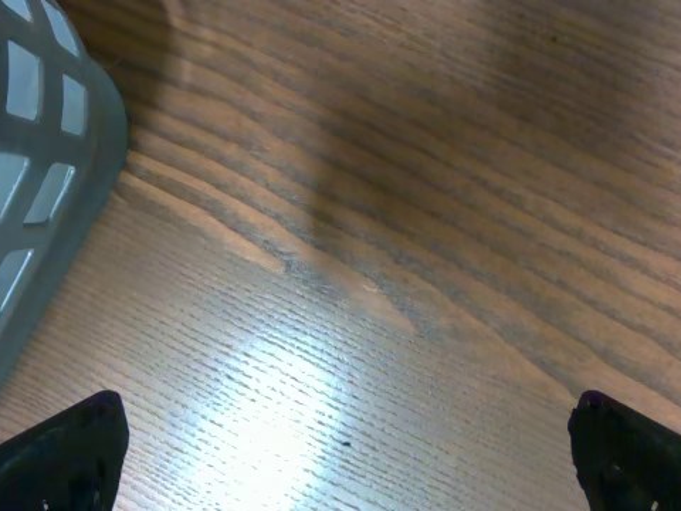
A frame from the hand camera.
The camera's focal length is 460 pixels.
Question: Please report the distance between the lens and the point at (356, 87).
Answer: About 18.9cm.

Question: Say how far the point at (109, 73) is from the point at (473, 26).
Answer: Roughly 15.5cm.

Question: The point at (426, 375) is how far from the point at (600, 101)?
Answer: 13.0cm

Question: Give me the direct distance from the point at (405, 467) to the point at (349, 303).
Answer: Around 7.4cm.

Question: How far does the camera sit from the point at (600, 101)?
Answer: About 18.0cm from the camera.

